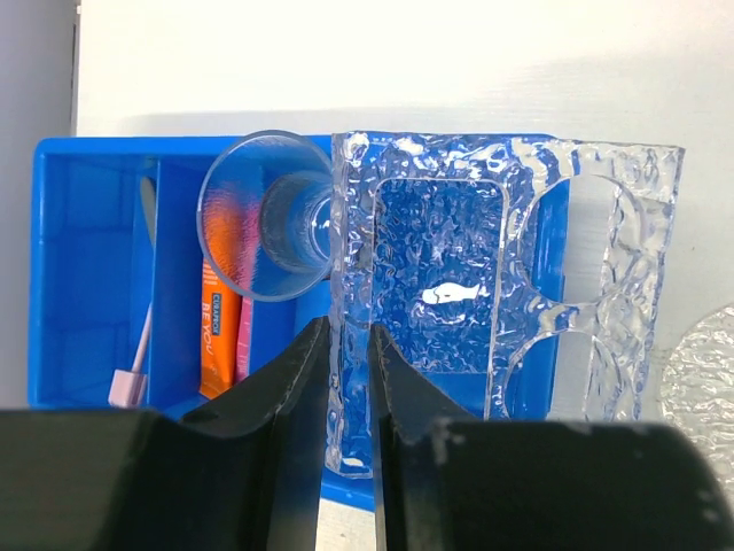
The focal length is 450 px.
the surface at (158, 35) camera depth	38.0 centimetres
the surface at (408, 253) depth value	12.8 centimetres
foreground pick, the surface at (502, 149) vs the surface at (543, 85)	the surface at (502, 149)
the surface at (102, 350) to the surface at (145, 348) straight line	6.7 centimetres
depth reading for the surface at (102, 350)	36.3 centimetres
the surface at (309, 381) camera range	9.4 centimetres
